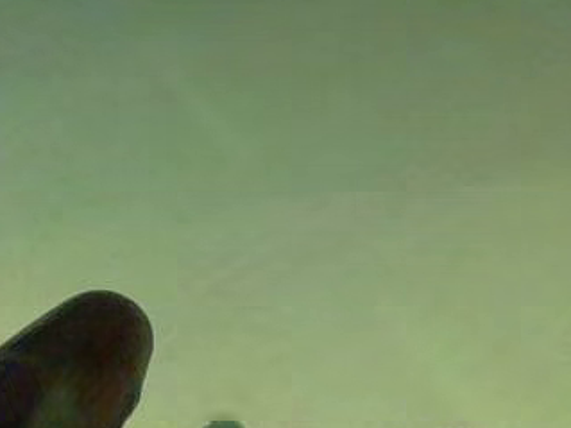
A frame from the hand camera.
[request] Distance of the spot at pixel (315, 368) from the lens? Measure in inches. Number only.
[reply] 9.5
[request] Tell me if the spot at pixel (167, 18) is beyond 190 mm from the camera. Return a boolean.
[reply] true
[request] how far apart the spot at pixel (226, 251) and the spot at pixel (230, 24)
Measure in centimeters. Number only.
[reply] 13.5
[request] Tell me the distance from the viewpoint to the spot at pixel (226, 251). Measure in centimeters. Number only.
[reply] 27.3
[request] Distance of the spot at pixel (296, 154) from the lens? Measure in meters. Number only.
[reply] 0.302
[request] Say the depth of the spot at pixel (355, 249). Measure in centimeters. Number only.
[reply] 27.0
